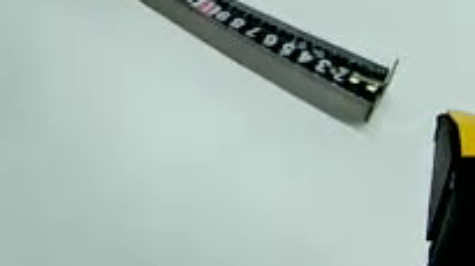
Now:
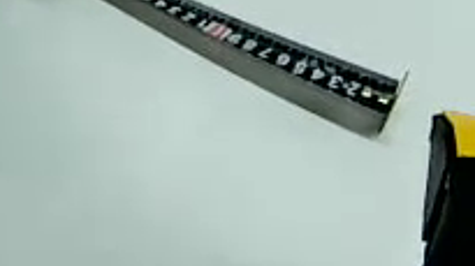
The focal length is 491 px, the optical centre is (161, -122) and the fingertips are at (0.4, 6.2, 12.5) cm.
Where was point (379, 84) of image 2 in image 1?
[368, 71]
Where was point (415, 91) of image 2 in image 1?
[407, 82]
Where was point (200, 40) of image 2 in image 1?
[190, 17]
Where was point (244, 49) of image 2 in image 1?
[232, 27]
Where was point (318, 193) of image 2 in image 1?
[298, 180]
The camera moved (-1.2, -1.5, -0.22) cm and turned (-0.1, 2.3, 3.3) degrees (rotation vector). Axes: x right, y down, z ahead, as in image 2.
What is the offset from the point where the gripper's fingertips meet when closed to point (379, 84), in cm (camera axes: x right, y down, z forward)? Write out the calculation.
Match in image 1: (368, 71)
Lens distortion: too large to triangulate
Depth by eye ≈ 20.2 cm
Right of the camera ≈ 10.3 cm
Down from the camera ≈ 9.8 cm
Offset = (right, down, depth) - fingertips = (10.3, 9.8, 20.2) - (0.4, 6.2, 12.5) = (9.9, 3.6, 7.7) cm
Is that point where the fingertips would close? no
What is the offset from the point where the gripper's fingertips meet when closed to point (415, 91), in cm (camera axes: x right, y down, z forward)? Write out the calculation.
Match in image 1: (407, 82)
Lens distortion: too large to triangulate
Depth by eye ≈ 20.8 cm
Right of the camera ≈ 12.9 cm
Down from the camera ≈ 10.8 cm
Offset = (right, down, depth) - fingertips = (12.9, 10.8, 20.8) - (0.4, 6.2, 12.5) = (12.5, 4.6, 8.3) cm
Is that point where the fingertips would close? no
